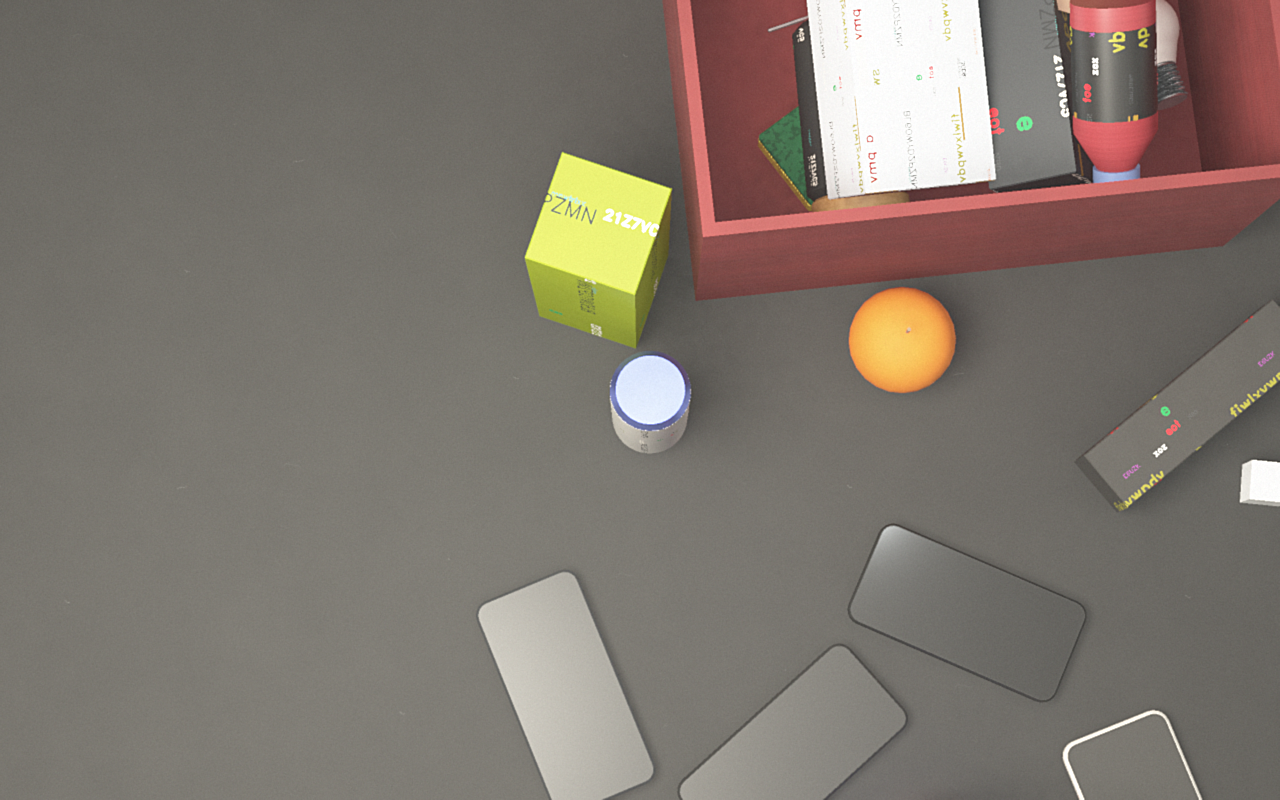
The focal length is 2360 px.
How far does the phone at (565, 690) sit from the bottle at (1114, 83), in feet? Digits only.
1.8
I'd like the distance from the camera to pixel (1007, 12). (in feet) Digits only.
5.1
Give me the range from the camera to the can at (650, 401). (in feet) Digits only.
5.0
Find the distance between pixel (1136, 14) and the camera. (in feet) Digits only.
4.8
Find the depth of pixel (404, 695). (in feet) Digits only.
5.4
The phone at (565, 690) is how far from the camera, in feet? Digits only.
5.4
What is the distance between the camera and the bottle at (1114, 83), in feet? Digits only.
4.9
